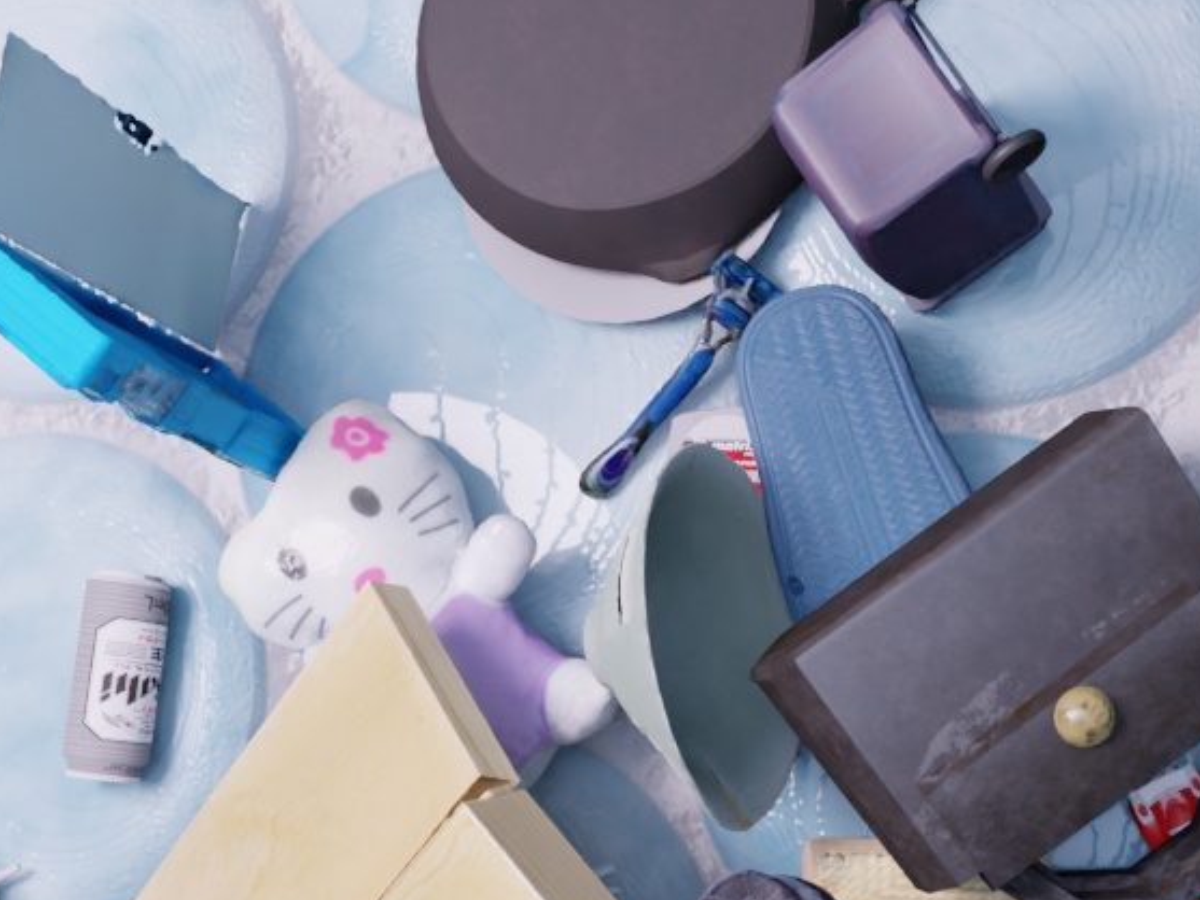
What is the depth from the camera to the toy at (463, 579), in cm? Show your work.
Edges: (272, 483), (610, 722)
Real span across the line of sight ≈ 20.2 cm
Span in the image = sqrt((610 - 272)^2 + (722 - 483)^2) = 414 px
Focal length ≈ 1980 px
Distance = focal length * real span / span in the image = 1980 * 20.2 / 414 = 96.6 cm
